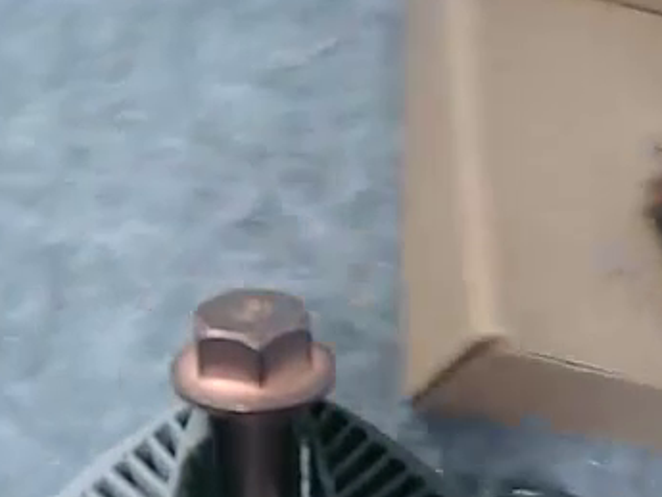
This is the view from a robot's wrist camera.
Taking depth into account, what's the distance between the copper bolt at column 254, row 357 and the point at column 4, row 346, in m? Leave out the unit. 0.103
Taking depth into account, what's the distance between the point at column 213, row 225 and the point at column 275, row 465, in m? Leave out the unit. 0.114
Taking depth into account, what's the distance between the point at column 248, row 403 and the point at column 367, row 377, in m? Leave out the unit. 0.106
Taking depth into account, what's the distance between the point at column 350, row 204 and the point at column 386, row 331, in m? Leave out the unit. 0.037
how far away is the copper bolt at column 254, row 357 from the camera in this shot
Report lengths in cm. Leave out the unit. 11.1
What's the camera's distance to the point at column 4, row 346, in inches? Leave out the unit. 7.6
